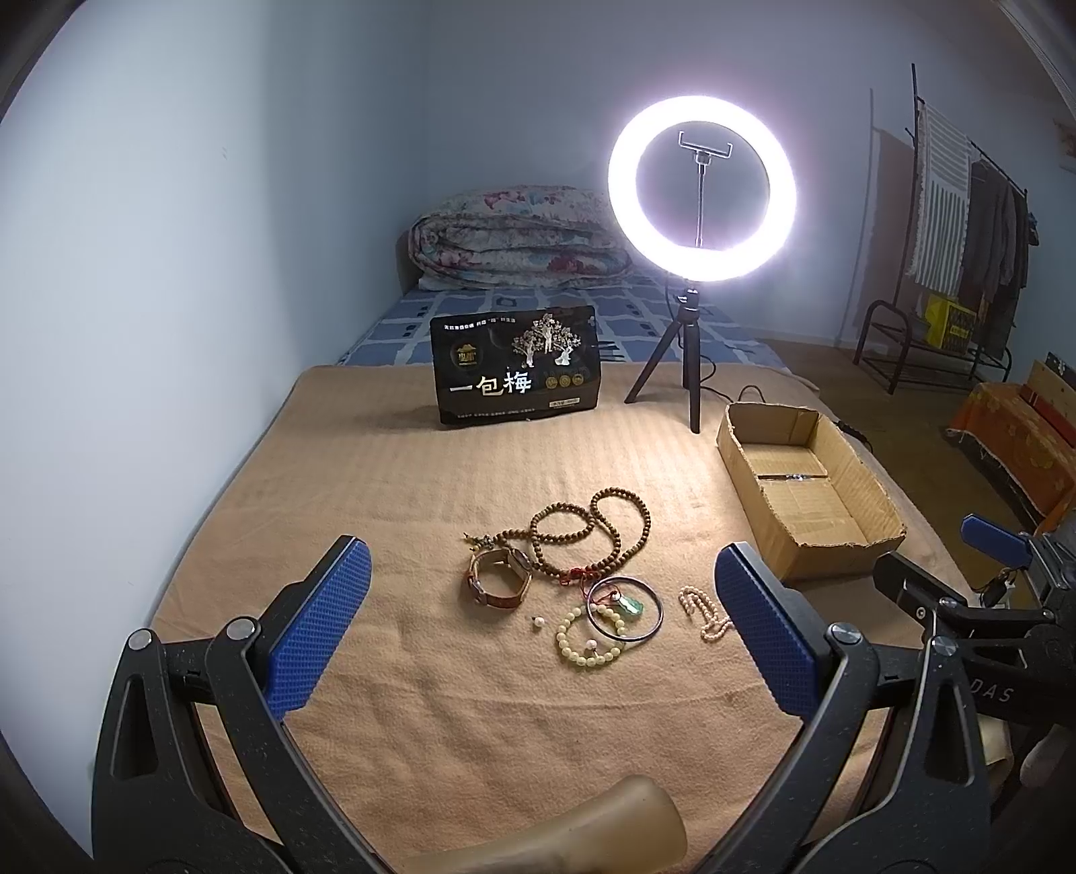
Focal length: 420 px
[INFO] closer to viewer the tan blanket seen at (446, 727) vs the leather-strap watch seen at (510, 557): the tan blanket
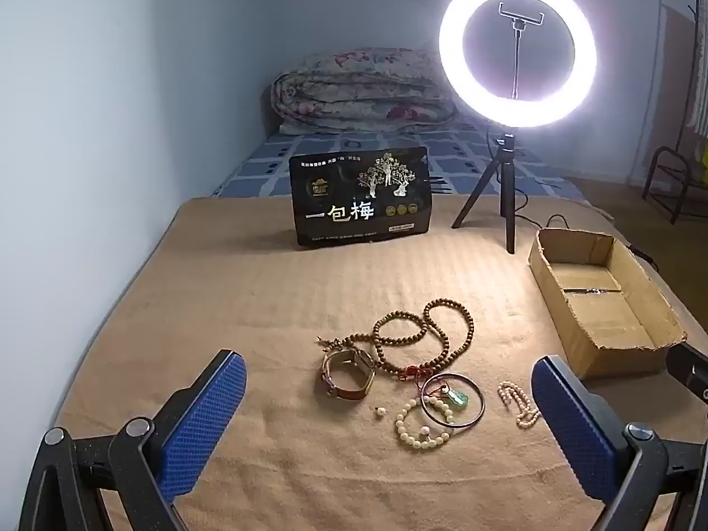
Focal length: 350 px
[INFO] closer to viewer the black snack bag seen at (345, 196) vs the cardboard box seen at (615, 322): the cardboard box
